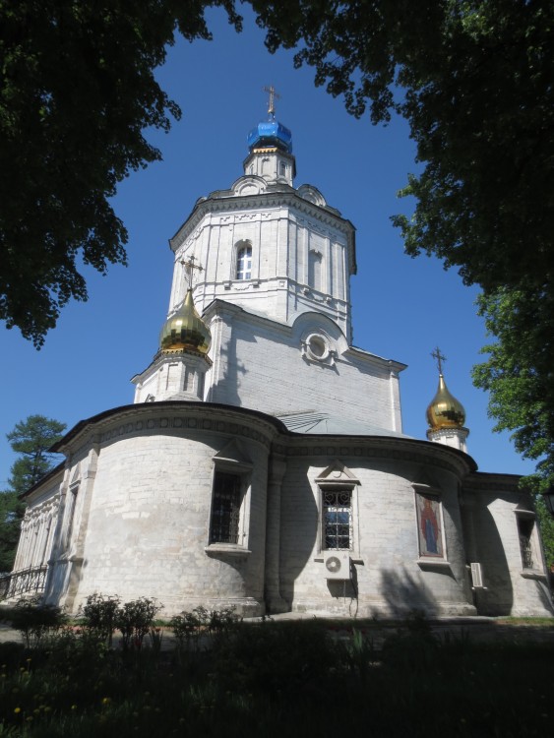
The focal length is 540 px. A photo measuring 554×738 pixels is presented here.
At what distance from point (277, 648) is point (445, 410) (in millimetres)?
18293

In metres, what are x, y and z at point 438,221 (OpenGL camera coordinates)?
(2.71, 2.47, -9.12)

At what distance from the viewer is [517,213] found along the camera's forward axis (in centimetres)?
706

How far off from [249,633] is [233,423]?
8.50 meters

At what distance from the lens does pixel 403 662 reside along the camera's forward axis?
6.05m

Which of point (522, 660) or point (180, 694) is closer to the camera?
point (180, 694)

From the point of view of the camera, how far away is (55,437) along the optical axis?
127 ft

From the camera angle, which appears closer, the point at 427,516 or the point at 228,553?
the point at 228,553

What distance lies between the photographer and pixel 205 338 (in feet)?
56.2

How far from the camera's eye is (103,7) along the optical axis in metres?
6.23

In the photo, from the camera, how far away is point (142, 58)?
7.48 meters

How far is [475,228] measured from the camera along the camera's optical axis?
25.8ft

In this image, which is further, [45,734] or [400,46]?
[400,46]

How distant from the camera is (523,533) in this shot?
62.8ft

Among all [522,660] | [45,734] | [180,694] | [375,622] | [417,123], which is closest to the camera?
[45,734]

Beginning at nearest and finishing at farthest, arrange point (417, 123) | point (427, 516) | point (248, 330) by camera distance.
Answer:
1. point (417, 123)
2. point (427, 516)
3. point (248, 330)

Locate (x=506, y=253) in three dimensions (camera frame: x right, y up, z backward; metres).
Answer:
(3.23, 1.63, -7.66)

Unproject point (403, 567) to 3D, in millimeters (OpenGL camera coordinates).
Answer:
(3316, -5180, -14203)

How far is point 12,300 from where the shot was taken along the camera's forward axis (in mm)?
8352

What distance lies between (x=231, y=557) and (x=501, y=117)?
1031 cm

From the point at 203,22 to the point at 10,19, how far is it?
2431 mm

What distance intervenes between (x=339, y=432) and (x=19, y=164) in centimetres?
1125

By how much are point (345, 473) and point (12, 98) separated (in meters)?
11.8
